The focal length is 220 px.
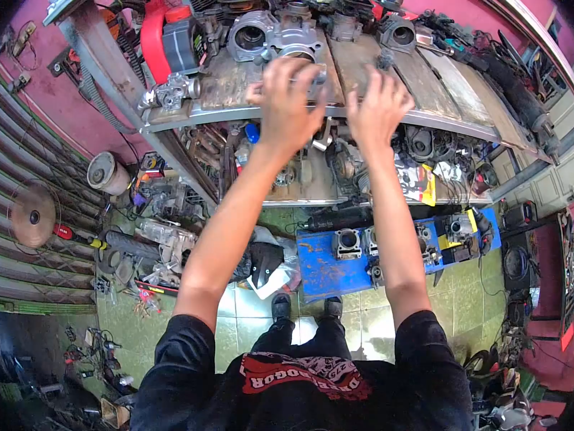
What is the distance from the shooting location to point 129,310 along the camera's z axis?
1271mm

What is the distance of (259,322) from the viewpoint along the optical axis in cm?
124.5

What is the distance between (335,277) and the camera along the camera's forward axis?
0.879 metres

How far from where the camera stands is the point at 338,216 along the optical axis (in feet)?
4.296

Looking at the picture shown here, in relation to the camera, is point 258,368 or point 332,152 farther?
point 332,152

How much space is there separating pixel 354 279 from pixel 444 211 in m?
0.959

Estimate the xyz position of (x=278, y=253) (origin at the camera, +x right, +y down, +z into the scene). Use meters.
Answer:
(-0.045, 0.212, 1.214)

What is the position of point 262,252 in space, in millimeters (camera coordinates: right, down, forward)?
(-136, 208, 1223)

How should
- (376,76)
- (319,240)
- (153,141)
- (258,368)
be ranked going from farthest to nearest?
(319,240), (153,141), (376,76), (258,368)

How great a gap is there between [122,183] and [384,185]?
71.56 inches

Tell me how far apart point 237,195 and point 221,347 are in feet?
4.384

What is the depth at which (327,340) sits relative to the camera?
2.355 feet

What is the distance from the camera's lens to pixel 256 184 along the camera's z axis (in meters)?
0.326

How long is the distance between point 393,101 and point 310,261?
72.0cm

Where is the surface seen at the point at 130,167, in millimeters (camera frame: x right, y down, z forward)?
(-1286, -393, 1458)

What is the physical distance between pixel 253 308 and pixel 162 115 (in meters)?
1.246

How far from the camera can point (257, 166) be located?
317 mm

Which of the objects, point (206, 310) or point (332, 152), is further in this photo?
point (332, 152)

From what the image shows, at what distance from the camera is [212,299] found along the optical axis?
29.9 centimetres

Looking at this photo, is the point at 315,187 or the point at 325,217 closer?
the point at 315,187

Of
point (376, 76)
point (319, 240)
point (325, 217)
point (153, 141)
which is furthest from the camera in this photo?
point (325, 217)

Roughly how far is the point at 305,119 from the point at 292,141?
0.124 feet

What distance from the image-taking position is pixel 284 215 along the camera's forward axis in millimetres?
1452
